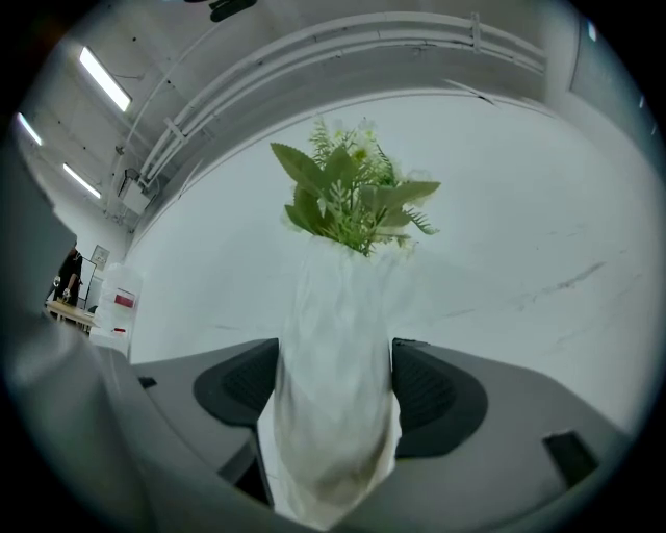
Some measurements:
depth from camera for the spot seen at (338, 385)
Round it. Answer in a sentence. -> It's about 7 cm away.
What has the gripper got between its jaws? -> A white textured vase
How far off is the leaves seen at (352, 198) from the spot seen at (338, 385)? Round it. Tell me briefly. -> About 11 cm, straight-line.
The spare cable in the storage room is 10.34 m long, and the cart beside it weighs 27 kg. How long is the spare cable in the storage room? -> The spare cable is 10.34 m long.
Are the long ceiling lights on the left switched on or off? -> Switched on
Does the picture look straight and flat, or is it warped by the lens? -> Warped, with dark fisheye corners
